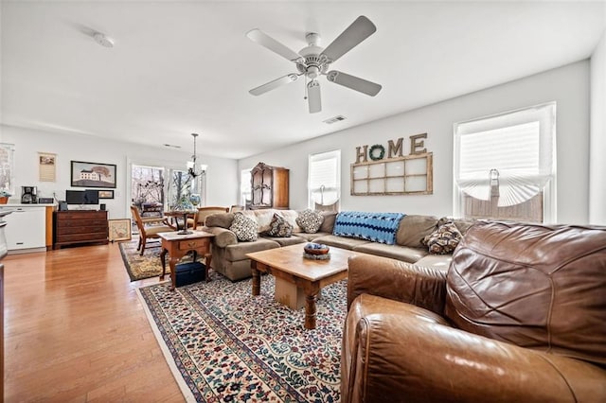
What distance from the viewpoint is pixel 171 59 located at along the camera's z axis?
2.26m

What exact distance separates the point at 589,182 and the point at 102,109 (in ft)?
20.3

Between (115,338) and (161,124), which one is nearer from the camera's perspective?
(115,338)

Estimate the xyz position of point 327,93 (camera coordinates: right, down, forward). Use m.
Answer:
(0.32, -1.43, 3.01)

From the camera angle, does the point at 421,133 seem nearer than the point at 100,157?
Yes

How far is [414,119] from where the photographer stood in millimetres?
3494

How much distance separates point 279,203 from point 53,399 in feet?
15.0

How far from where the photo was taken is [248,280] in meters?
2.91

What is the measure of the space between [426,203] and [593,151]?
5.34ft

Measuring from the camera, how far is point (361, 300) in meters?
1.23

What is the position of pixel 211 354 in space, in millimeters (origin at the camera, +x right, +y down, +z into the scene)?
(-618, 1034, 1544)

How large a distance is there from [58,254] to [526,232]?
247 inches

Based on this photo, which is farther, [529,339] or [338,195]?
[338,195]

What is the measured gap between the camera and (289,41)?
6.51ft

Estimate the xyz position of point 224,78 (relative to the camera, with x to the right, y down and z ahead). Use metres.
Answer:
(-0.90, -1.42, 2.64)

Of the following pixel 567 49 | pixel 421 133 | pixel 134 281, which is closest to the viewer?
pixel 567 49

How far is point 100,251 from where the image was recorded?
445cm

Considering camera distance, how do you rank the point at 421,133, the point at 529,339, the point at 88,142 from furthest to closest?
1. the point at 88,142
2. the point at 421,133
3. the point at 529,339

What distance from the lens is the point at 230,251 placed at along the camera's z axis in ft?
9.35

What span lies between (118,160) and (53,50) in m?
4.10

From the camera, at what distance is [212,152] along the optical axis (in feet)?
22.2

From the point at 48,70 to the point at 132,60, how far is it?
1.05 metres

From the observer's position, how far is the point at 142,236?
410 cm
